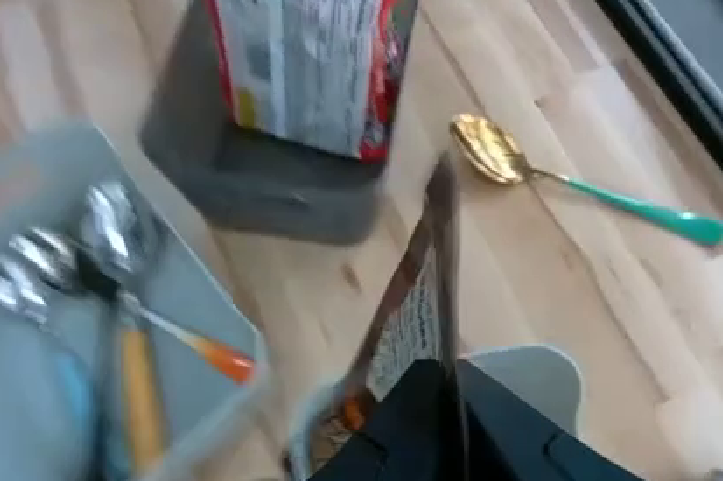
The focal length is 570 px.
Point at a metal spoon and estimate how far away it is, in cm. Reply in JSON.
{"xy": [492, 151], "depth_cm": 38.7}
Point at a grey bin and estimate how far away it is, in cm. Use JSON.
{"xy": [305, 198], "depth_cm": 31.0}
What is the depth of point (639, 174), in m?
0.404
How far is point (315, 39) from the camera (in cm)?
31.8
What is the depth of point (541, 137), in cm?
41.3
